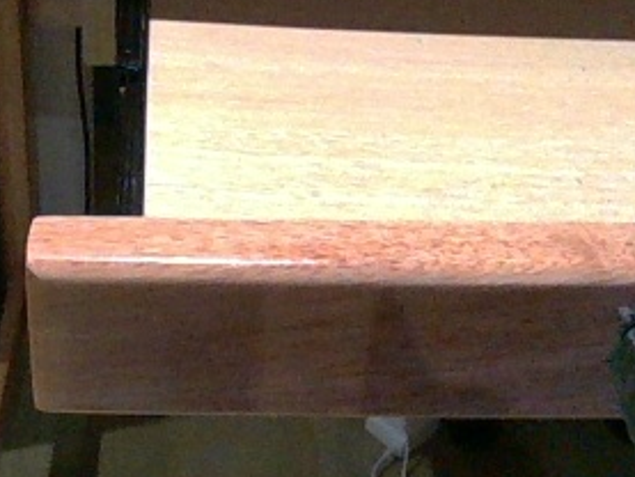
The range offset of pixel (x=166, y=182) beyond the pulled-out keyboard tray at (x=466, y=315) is 37 millimetres.
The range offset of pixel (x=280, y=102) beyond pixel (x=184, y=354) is 85 millimetres.
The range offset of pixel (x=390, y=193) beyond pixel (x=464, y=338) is 44 millimetres.
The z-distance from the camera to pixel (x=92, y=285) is 198 millimetres.
